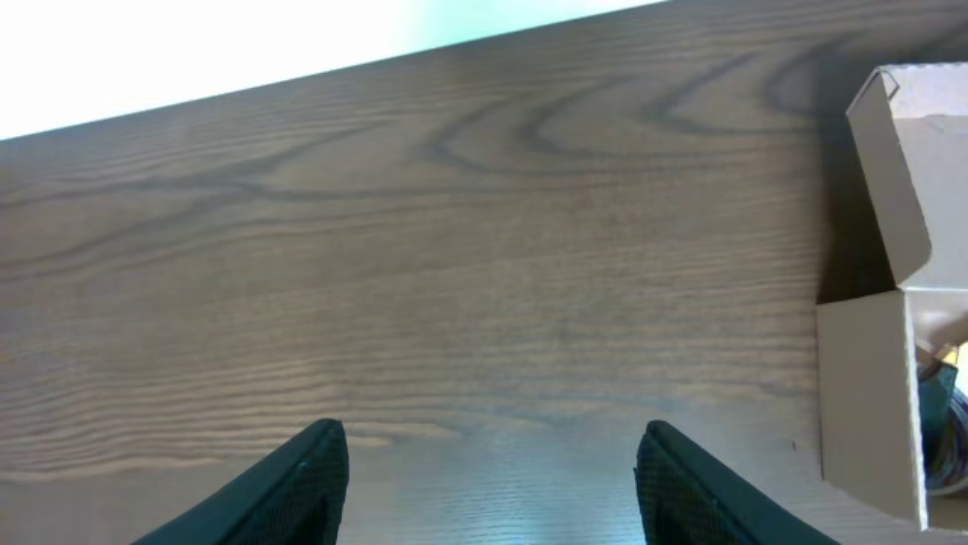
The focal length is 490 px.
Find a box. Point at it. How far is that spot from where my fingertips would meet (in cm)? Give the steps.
Where the fingertips would meet: at (482, 447), depth ≈ 9.5 cm
Box: at (909, 108), depth ≈ 32.4 cm
Forward = object depth - fingertip depth = 32.4 - 9.5 = 22.9 cm
Right of the fingertips ≈ 28.3 cm
Down from the fingertips ≈ -14.3 cm
Total distance = √(forward² + right² + down²) = √(22.9² + 28.3² + (-14.3)²) = 39.1 cm
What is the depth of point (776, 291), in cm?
38.9
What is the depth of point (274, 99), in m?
0.482
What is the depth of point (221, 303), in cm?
45.8
